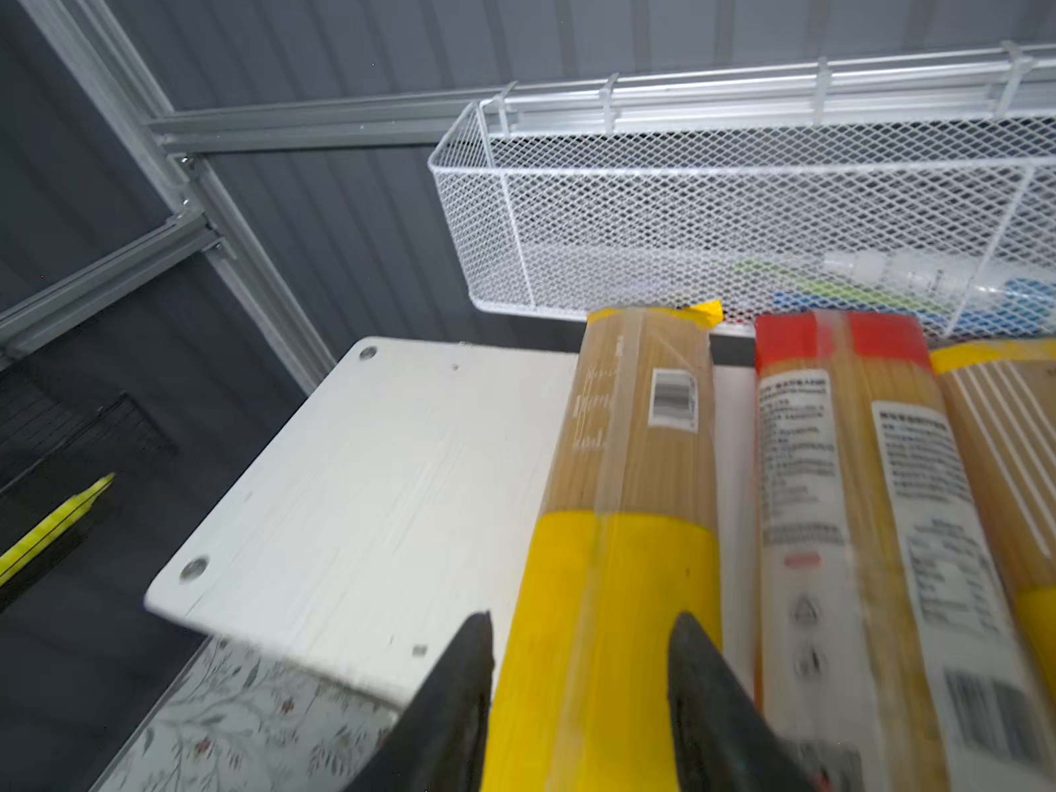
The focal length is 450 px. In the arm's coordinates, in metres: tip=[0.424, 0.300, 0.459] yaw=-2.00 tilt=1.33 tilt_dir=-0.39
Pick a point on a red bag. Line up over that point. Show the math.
Red bag: pixel (829, 478)
Going straight down, the gripper lands at: (609, 737)
Error right in the picture ~ 0.098 m
Error up in the picture ~ 0.078 m
Picture right, in the arm's axes = (cos(yaw), sin(yaw)) = (cos(-2.00), sin(-2.00)) = (-0.416, -0.909)
Picture up, in the arm's axes = (-sin(yaw), cos(yaw)) = (0.909, -0.416)
Move = error right * picture right + error up * picture up = 0.098 * (-0.416, -0.909) + 0.078 * (0.909, -0.416) = (0.030, -0.122) m
Goal = tip + move = (0.424, 0.300) + (0.030, -0.122) = (0.454, 0.178) m
Length of the move = sqrt(0.030**2 + (-0.122)**2) = 0.126 m
Lined up before the move (within 0.02 m)? 0.126 >= 0.02, so no
